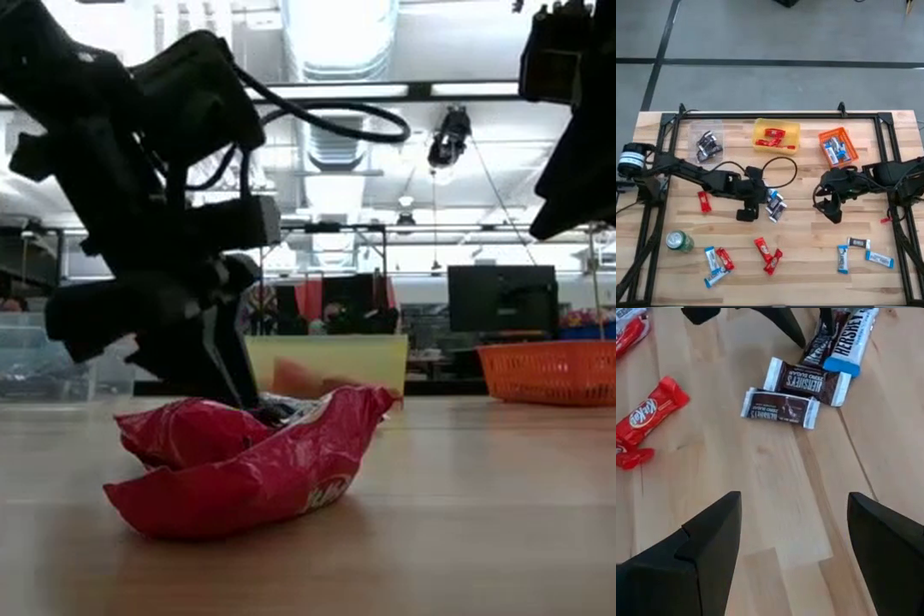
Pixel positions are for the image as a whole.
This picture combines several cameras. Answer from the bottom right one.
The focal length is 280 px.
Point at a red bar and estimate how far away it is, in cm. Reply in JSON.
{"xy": [649, 412], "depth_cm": 29.2}
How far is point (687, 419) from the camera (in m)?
0.298
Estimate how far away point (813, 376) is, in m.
0.258
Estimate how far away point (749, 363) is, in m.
0.298
